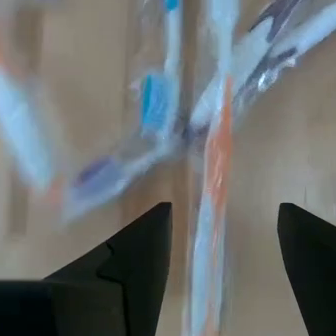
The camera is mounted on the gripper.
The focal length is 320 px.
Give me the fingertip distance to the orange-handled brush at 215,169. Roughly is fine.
About 4 cm.
